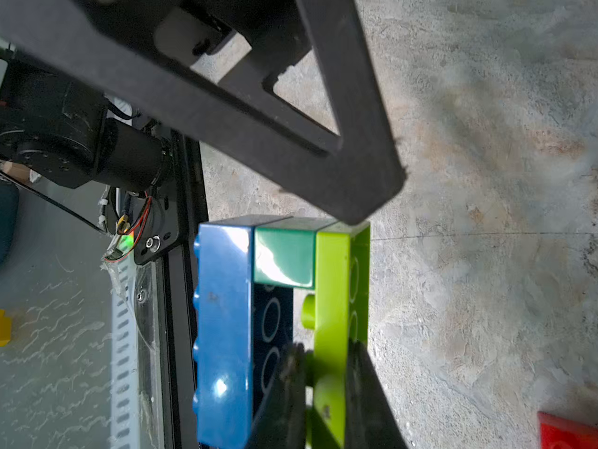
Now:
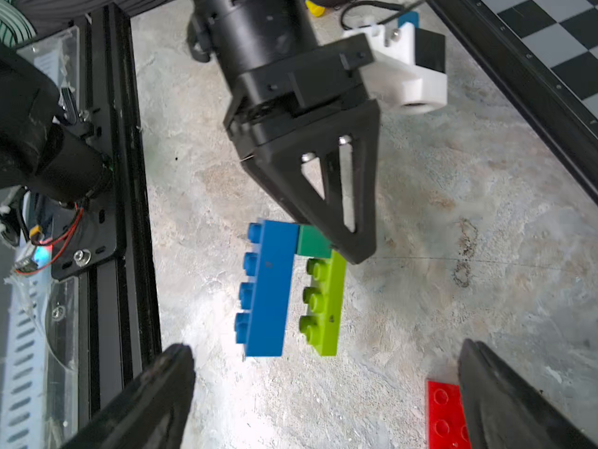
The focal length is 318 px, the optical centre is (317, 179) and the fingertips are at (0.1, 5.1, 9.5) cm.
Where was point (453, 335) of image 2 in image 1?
[586, 352]
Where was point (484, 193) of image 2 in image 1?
out of view
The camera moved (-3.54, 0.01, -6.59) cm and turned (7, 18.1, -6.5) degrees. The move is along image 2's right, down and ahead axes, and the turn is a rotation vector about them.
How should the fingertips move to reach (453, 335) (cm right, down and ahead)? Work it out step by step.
Same point in image 1: (586, 352)
Lens distortion: small
Without the rotation = (586, 352) rotated by (-7, -18.1, 6.5) degrees = (439, 391)
Disparity in y = 391 − 335 = 56 px
Pixels from centre = 391 − 179 = 212 px
Depth = (focal length × move down − pixels from centre × move ahead) / disparity = (318 × 0.01 − 212 × (-6.59)) / 56 = (3.18 − (-1397.08)) / 56 = 1400.26 / 56 = 25.0 cm
Right of the camera ≈ 10.7 cm
Down from the camera ≈ 11.5 cm
Offset = (right, down, depth) − fingertips = (10.7, 11.5, 25.0) − (0.1, 5.1, 9.5) = (10.6, 6.4, 15.5) cm
Between the fingers? no
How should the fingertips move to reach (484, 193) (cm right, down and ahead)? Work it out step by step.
Same point in image 1: out of view, so can't triangulate
Depth ≈ 28.0 cm
Right of the camera = (x − centre x) × depth / focal length = (484 − 317) × 28.0 / 318 = 14.7 cm
Down from the camera = (y − centre y) × depth / focal length = (193 − 179) × 28.0 / 318 = 1.2 cm
Offset = (right, down, depth) − fingertips = (14.7, 1.2, 28.0) − (0.1, 5.1, 9.5) = (14.6, -3.9, 18.5) cm
Between the fingers? no
